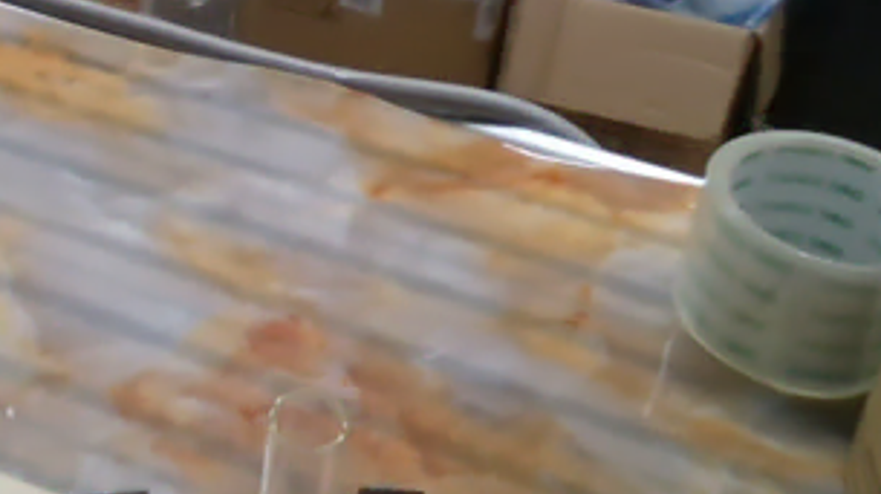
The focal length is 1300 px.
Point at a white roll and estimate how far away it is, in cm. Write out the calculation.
Pixel: (816, 226)
Edge pixels: (757, 379), (842, 139)
Span in pixels = √((842 − 757)² + (379 − 139)²) = 255 px
True span ≈ 10.9 cm
Distance from the camera = focal length × true span / span in pixels = 1300 × 10.9 / 255 = 55.6 cm
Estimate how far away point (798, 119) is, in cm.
173.0
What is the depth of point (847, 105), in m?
1.687
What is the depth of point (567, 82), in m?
1.644
